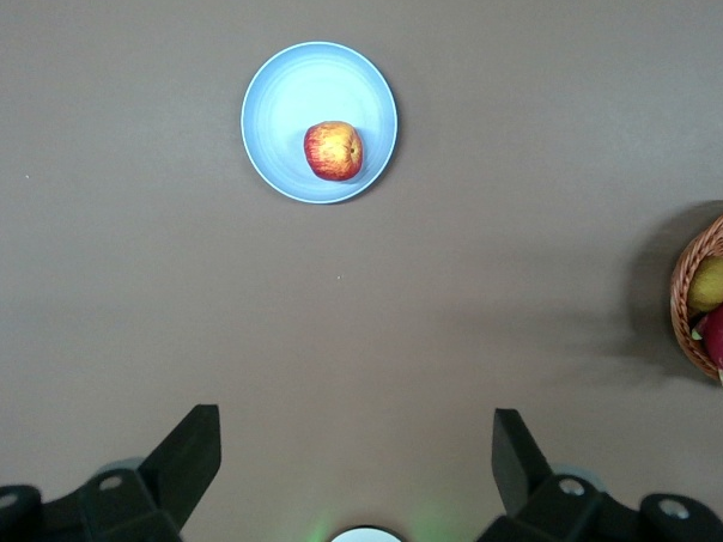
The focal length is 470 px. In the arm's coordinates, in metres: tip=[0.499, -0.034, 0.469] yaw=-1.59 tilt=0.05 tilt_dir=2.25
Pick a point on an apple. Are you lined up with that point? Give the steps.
Apple: pixel (333, 152)
Spot straight below the gripper: (394, 262)
Gap right in the image ≈ -0.067 m
Gap up in the image ≈ 0.142 m
Image right, in the arm's axes = (cos(yaw), sin(yaw)) = (cos(-1.59), sin(-1.59)) = (-0.019, -1.000)
Image up, in the arm's axes = (-sin(yaw), cos(yaw)) = (1.000, -0.019)
Move = gap right × image right + gap up × image up = -0.067 × (-0.019, -1.000) + 0.142 × (1.000, -0.019) = (0.143, 0.064) m
New position = tip + move = (0.499, -0.034) + (0.143, 0.064) = (0.642, 0.030) m
Distance to move = √(0.143² + 0.064²) = 0.157 m
Lined up (within 0.02 m)? 0.157 ≥ 0.02, so no
